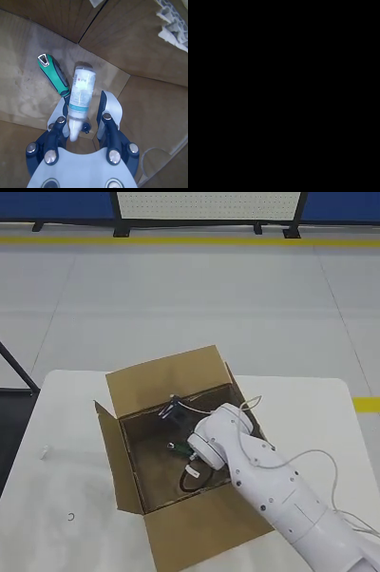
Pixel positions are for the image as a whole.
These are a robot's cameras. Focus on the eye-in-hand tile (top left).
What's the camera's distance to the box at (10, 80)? Roughly 154 mm
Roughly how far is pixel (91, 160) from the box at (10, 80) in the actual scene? Roughly 201 mm
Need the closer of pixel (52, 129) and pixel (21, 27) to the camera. Pixel (52, 129)
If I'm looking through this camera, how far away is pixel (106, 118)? Roughly 85 mm
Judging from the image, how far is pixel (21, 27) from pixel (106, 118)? Roughly 200 mm
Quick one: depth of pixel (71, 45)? Roughly 163 mm
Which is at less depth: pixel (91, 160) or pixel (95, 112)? Pixel (91, 160)
